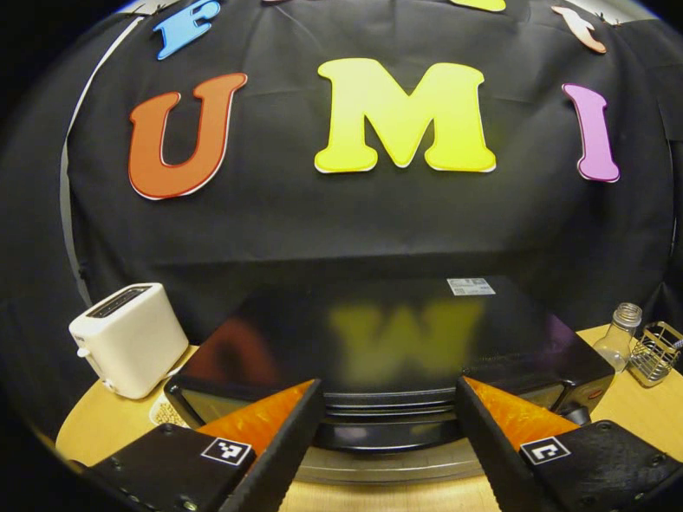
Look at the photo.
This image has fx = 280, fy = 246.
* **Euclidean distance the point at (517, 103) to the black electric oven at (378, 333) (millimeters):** 573
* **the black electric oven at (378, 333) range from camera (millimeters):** 196
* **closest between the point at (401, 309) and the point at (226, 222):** point at (401, 309)
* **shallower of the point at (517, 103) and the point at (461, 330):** point at (461, 330)
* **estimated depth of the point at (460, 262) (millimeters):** 463
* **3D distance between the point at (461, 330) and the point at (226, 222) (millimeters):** 437
